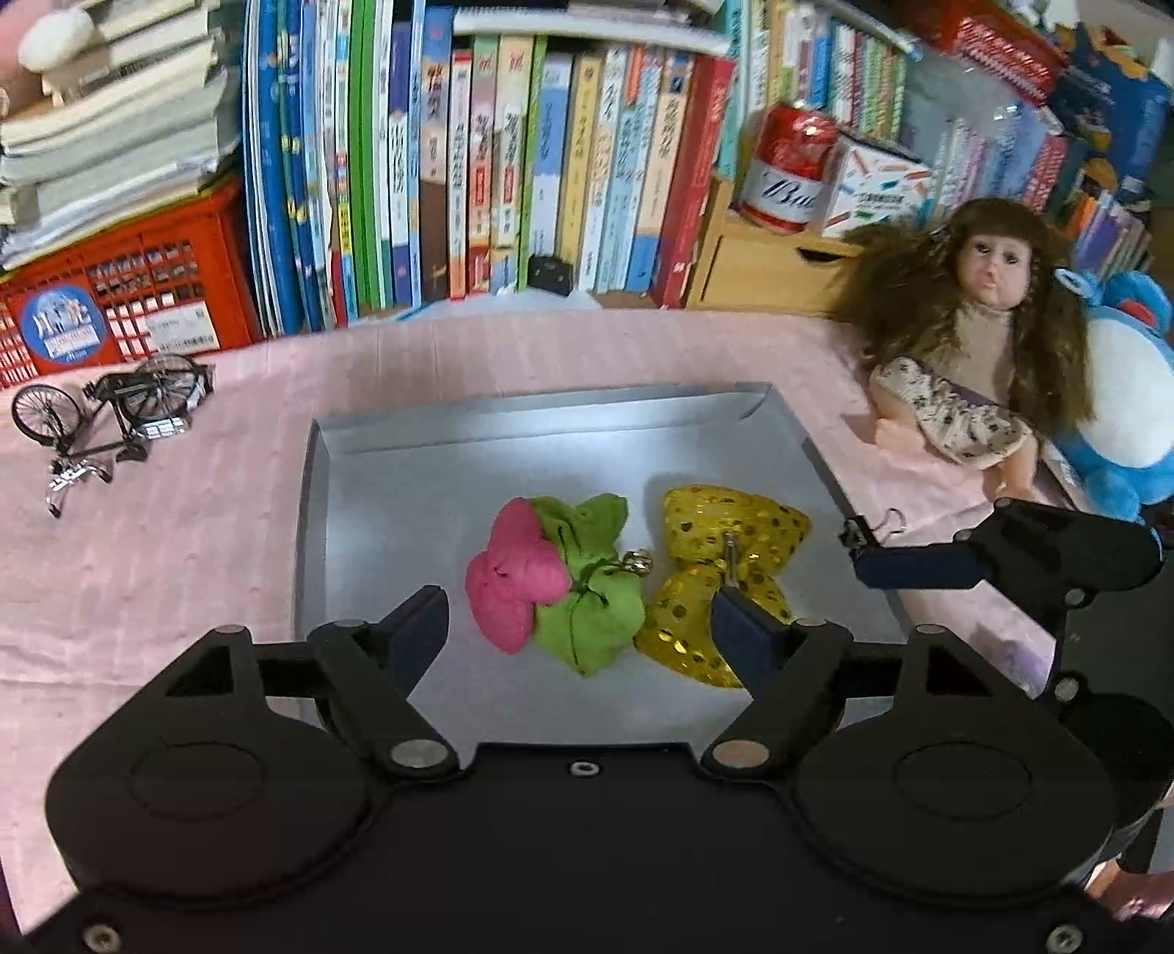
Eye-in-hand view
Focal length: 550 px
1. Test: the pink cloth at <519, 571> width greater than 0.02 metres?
yes
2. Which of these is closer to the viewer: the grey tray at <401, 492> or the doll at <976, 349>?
It's the grey tray.
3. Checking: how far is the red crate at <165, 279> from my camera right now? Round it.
Maybe 30 centimetres.
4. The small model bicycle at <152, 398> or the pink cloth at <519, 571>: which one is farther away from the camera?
It would be the small model bicycle.
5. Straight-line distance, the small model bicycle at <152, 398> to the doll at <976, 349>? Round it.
Just about 64 centimetres.
